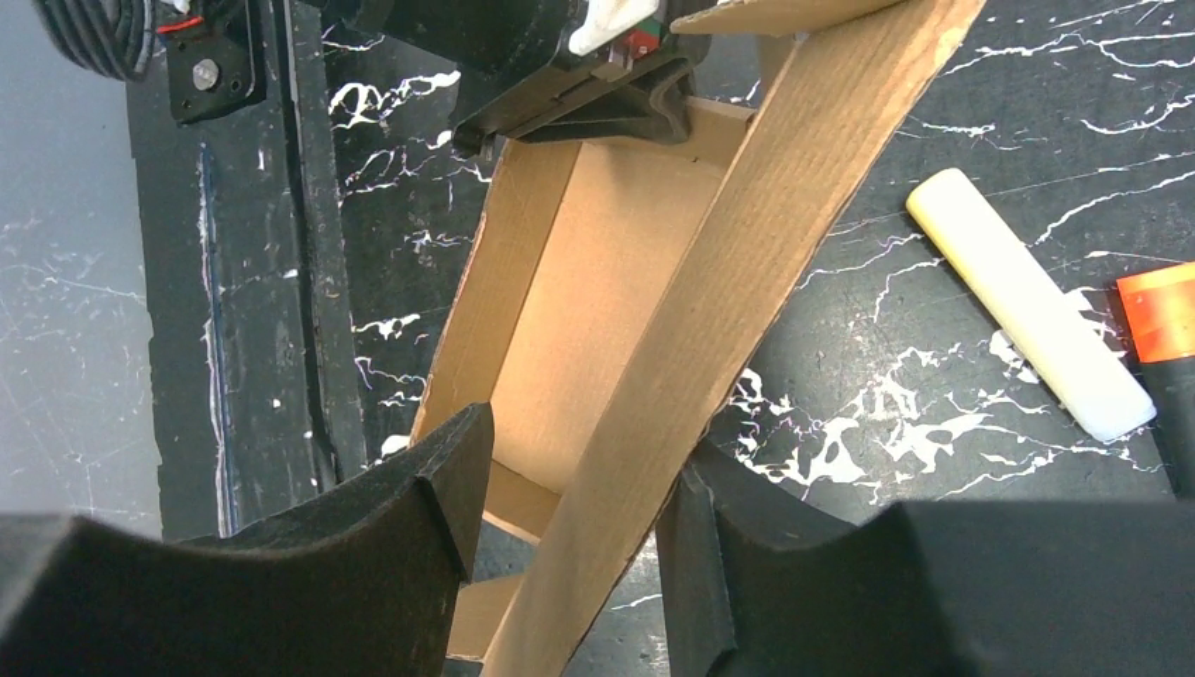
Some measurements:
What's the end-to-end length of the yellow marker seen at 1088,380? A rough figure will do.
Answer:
117 mm
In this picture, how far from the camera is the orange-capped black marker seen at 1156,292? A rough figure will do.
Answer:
219 mm
